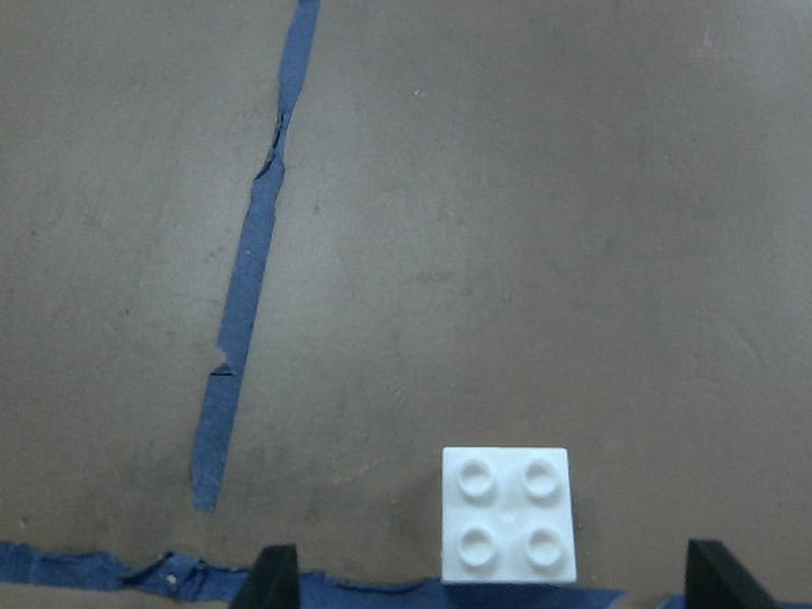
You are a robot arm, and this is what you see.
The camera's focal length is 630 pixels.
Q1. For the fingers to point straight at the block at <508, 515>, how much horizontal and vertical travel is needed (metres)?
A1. right by 0.004, up by 0.014

